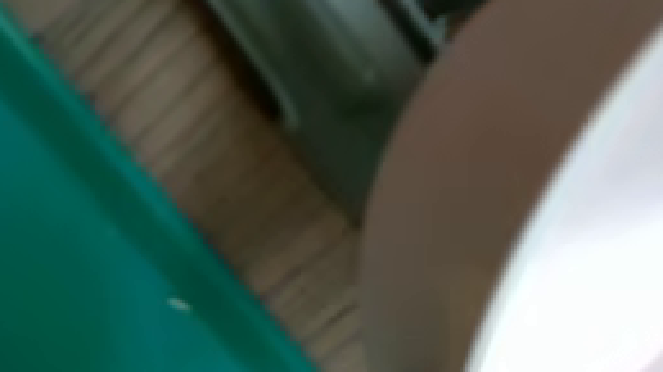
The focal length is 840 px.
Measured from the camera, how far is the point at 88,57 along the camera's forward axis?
0.257 m

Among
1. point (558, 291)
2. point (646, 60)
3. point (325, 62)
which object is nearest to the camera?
point (646, 60)

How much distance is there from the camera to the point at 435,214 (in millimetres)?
97

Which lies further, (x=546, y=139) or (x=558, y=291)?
(x=558, y=291)

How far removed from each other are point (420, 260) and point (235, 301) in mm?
171

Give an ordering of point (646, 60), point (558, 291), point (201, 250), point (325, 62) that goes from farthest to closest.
1. point (201, 250)
2. point (325, 62)
3. point (558, 291)
4. point (646, 60)

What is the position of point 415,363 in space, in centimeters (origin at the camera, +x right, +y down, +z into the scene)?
(0.9, 1.9, 9.0)

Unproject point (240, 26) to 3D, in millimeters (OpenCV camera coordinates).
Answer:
(-24, -43, 228)

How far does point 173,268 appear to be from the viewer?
26.4 cm

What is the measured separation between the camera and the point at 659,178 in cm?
14.0

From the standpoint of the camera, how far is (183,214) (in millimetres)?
269

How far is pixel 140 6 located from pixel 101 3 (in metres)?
0.011

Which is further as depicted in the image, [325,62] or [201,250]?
[201,250]

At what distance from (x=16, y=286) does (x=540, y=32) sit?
0.660 feet

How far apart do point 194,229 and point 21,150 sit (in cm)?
5.4

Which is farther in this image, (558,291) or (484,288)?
(558,291)

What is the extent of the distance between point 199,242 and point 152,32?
2.60 inches

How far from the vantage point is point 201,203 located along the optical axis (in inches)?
10.66

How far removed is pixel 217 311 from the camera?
269 millimetres

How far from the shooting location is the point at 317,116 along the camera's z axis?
9.36 inches

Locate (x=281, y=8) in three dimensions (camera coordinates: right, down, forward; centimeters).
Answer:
(-1.2, -4.5, 21.1)

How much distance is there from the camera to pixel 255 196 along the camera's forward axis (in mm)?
276
